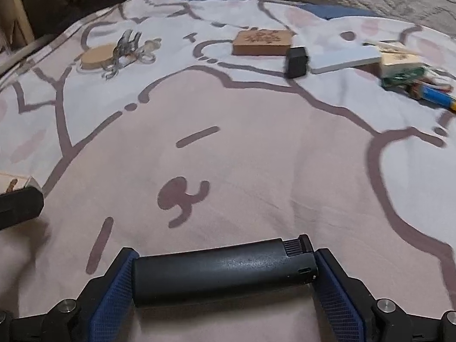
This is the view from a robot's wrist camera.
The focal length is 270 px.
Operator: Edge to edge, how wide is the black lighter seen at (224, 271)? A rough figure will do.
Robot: about 2 centimetres
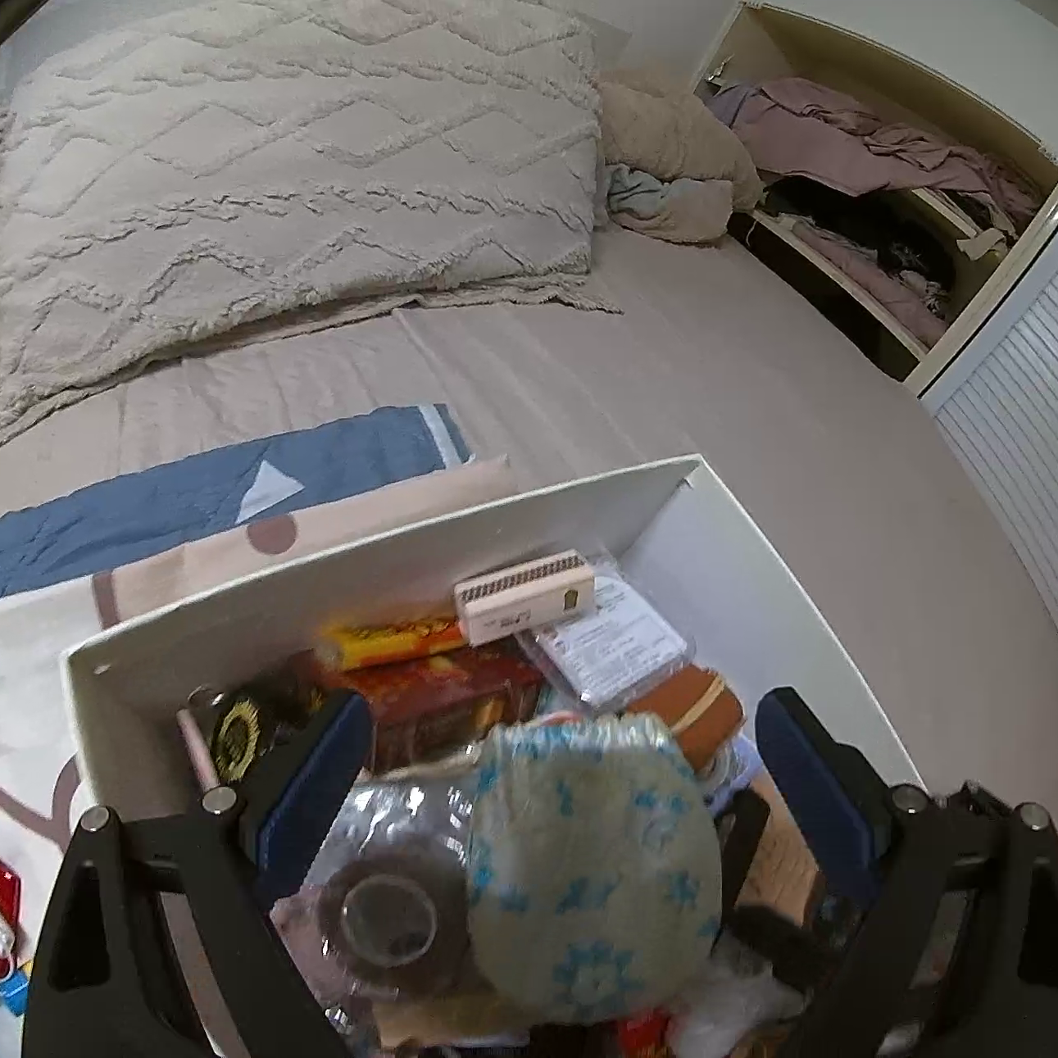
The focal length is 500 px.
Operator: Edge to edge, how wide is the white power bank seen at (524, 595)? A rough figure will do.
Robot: about 3 centimetres
